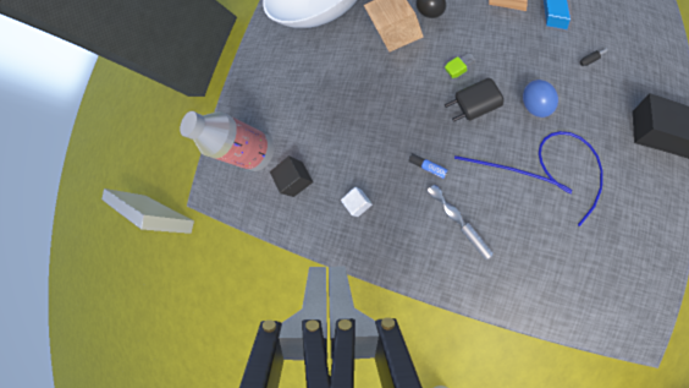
Which of the spot at column 284, row 175 and the ball seen at column 540, row 98 is the camera farther from?
1: the ball seen at column 540, row 98 2: the spot at column 284, row 175
Answer: 2
Can you tell how far the cube seen at column 291, row 176 is from the camera?
1: 17.7 centimetres 2: 36.1 centimetres
Answer: 2
How far off is the bottle seen at column 229, row 140 from whoever took this picture?
1: 16.6 centimetres 2: 34.1 centimetres
Answer: 2
Give me the depth of the charger seen at column 478, row 99.
1: 29.7 centimetres 2: 59.8 centimetres
Answer: 1
how far away is the battery seen at column 428, row 165 from the camera in this shot
1: 15.5 centimetres 2: 32.2 centimetres 3: 7.5 centimetres 4: 3.6 centimetres
Answer: 2
What's the depth to the spot at column 136, row 257?
1: 106.2 centimetres 2: 64.3 centimetres 3: 175.5 centimetres 4: 38.9 centimetres
Answer: 3
So how far is the bottle seen at column 229, row 140 from the battery seen at column 428, row 165?
1: 13.7 centimetres 2: 8.3 centimetres 3: 5.0 centimetres 4: 22.7 centimetres
Answer: 4
